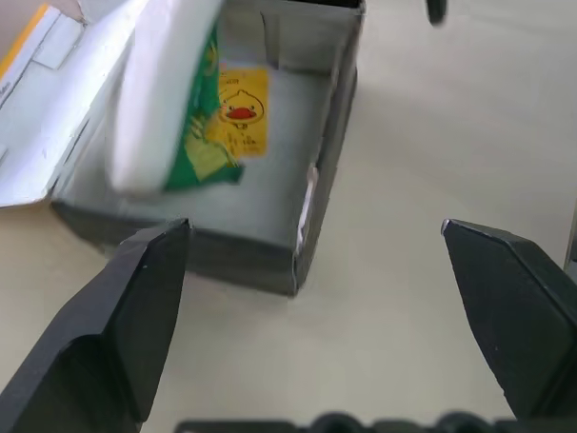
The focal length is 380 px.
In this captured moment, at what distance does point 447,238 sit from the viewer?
0.099 meters

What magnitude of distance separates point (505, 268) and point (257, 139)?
0.208 meters

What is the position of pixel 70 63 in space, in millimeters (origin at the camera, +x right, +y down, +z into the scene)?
(-163, -115, 276)

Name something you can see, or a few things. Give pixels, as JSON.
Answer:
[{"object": "open shoebox", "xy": [307, 203]}]

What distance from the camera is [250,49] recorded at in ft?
0.920

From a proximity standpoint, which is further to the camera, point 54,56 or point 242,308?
point 54,56

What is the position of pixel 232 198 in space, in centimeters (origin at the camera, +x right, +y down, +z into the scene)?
(-3.5, -1.2, 24.0)

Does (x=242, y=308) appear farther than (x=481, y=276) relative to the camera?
Yes

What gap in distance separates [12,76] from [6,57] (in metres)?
0.019

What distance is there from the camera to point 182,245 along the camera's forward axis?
0.307ft

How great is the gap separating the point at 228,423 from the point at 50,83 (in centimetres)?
30.7

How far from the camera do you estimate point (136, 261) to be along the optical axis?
0.070 m

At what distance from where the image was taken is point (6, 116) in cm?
25.9

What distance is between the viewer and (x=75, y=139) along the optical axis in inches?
8.36

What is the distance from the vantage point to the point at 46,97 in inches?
10.44

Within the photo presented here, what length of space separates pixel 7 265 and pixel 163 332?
20.1 cm

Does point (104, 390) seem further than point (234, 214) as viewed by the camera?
No

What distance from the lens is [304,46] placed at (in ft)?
0.881
